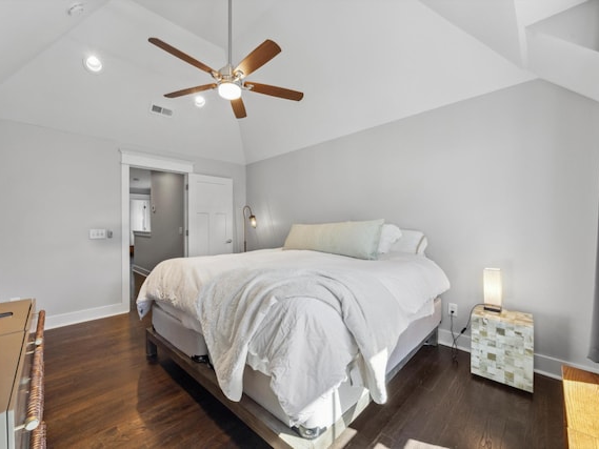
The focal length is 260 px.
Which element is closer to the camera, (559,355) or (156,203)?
(559,355)

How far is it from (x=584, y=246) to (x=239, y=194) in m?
4.46

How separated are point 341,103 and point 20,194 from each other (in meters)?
3.81

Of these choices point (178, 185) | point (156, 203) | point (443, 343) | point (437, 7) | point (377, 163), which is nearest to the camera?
point (437, 7)

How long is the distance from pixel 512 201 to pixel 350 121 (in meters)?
1.90

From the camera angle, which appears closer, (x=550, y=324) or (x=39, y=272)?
(x=550, y=324)

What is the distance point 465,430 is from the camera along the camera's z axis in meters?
1.55

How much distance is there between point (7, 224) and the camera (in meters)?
2.71

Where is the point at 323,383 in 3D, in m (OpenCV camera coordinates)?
(0.10, 0.65, 1.07)

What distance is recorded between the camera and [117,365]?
2178 mm

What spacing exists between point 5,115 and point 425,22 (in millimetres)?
4287

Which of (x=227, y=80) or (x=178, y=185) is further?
(x=178, y=185)

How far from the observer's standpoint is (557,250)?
2.15 metres

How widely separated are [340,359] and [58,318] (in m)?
3.60

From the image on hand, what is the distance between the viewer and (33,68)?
102 inches

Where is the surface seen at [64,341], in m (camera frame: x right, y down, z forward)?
(-2.42, 1.20, 2.60)

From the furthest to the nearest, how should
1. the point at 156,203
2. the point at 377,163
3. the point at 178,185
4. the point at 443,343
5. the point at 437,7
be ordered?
the point at 156,203, the point at 178,185, the point at 377,163, the point at 443,343, the point at 437,7

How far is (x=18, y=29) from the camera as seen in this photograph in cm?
189

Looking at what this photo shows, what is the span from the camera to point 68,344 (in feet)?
8.32

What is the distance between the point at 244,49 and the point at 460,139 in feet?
8.90

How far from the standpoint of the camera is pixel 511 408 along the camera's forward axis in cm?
174

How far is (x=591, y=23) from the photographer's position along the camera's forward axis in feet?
4.80

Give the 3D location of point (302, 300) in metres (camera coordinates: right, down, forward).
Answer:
(0.01, 0.34, 1.18)
